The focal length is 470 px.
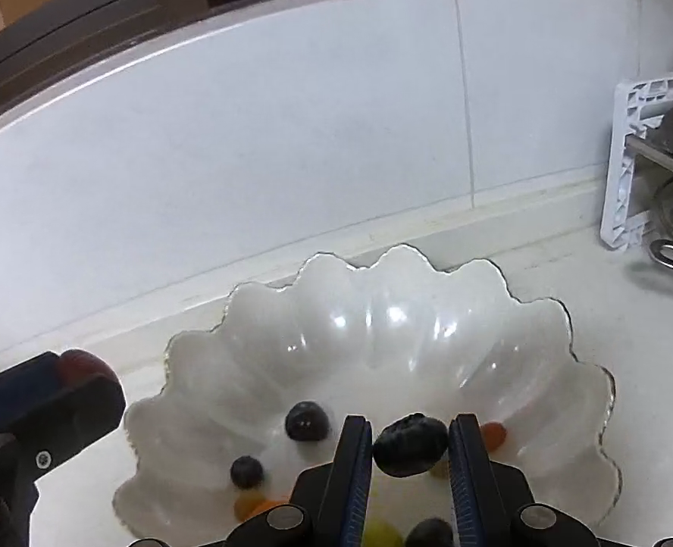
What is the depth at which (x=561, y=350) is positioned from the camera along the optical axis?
248mm

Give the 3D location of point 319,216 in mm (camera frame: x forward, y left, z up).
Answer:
(384, 14, 47)

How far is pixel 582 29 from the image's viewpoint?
1.044 feet

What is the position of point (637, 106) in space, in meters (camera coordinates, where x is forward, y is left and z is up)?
(0.292, -0.227, 0.136)

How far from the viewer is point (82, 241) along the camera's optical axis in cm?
34.9

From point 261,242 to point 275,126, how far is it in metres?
0.099

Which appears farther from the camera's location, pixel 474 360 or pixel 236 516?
pixel 474 360

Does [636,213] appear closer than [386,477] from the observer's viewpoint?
No

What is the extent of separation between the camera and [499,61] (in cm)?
33.0

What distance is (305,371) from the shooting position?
1.107ft

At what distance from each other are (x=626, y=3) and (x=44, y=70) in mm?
540

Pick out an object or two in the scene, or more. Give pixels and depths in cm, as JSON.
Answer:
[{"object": "tiled wall", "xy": [251, 146], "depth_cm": 33.8}, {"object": "scalloped bowl", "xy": [373, 328], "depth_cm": 33.7}]

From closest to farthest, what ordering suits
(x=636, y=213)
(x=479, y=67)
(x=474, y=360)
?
(x=474, y=360)
(x=479, y=67)
(x=636, y=213)

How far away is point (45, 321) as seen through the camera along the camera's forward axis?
38.1cm

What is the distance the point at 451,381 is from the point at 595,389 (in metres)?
0.107

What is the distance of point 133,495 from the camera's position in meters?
0.230

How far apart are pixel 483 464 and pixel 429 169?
319mm

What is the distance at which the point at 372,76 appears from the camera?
12.76 inches
